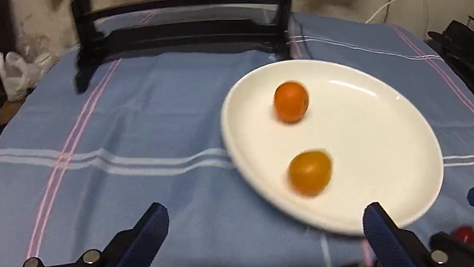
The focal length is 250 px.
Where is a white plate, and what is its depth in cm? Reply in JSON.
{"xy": [384, 155], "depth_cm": 26.3}
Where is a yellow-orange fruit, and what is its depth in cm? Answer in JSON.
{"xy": [309, 172], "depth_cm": 19.8}
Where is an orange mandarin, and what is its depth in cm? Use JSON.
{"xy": [291, 101], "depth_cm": 25.5}
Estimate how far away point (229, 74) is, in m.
0.357
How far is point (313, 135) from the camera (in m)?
0.274
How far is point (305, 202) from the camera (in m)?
0.209
